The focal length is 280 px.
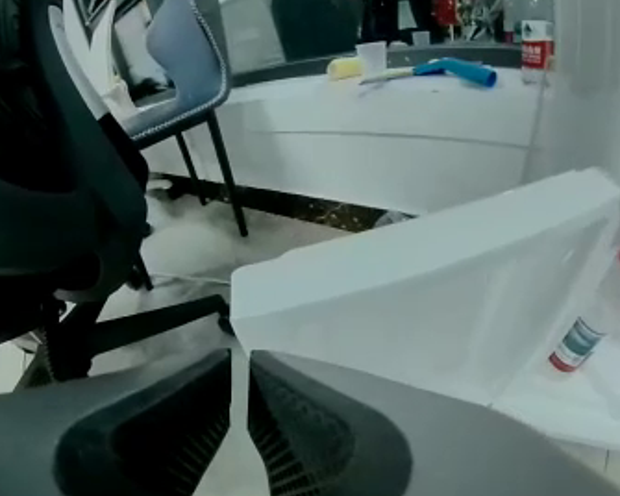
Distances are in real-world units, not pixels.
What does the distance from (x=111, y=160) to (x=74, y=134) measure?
50 mm

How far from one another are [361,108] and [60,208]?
0.586 m

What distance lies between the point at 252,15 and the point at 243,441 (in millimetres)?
1422

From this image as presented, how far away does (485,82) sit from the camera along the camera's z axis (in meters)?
0.431

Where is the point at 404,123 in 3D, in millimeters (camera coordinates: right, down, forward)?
(205, -254, 555)

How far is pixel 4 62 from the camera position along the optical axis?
0.123 metres

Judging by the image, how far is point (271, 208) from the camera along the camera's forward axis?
92.7 centimetres

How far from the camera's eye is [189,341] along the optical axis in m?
0.569

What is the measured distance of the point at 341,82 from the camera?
1.967ft

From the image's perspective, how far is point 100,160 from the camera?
229mm

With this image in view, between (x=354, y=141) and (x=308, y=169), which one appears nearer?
(x=354, y=141)

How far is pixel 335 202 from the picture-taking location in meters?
0.779

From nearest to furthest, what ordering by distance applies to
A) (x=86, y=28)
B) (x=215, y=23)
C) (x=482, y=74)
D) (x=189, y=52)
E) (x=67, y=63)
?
(x=67, y=63), (x=482, y=74), (x=215, y=23), (x=189, y=52), (x=86, y=28)

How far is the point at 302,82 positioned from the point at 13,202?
31.61 inches

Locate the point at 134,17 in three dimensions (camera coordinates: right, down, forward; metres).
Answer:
(-1.058, -1.488, 1.200)

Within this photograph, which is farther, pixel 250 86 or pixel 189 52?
pixel 250 86

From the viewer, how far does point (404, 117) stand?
0.547 m

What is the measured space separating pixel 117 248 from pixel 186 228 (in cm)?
73.2

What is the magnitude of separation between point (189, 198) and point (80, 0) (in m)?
1.813

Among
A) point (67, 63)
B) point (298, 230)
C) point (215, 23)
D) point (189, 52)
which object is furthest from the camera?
point (298, 230)

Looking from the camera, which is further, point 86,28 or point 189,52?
point 86,28

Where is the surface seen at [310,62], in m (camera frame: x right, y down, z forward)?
(0.024, -0.630, 0.844)

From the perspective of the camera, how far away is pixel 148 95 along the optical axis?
1532 mm
